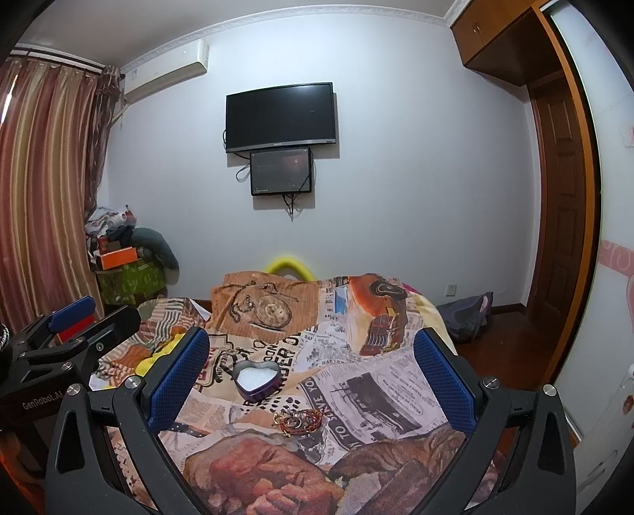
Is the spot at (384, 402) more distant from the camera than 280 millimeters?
yes
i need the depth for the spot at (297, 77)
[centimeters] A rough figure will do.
About 134 centimeters from the camera.
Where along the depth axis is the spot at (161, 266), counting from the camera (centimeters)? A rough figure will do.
Maybe 174 centimeters.
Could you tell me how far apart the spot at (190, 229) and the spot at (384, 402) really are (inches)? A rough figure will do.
Just about 69 inches.
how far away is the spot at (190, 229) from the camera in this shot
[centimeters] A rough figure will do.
Estimated at 168 centimeters.
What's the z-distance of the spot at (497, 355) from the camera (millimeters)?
Its depth is about 1189 millimeters.
